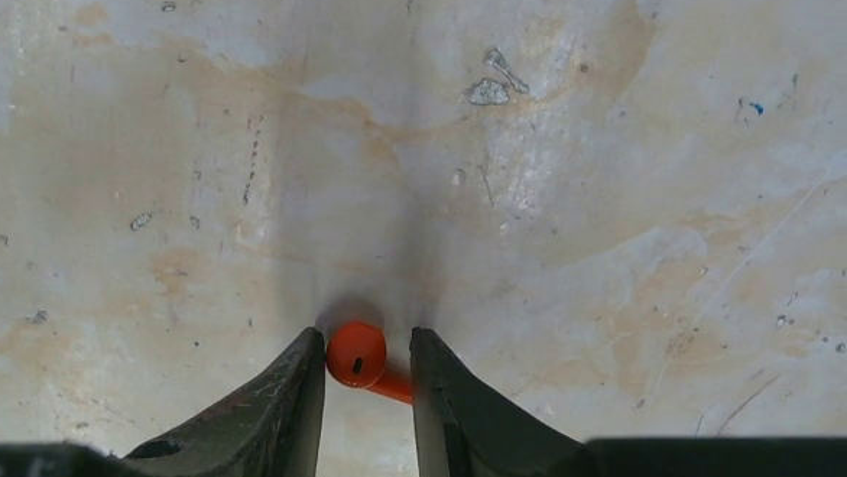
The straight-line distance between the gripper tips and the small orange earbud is 0.006 m.
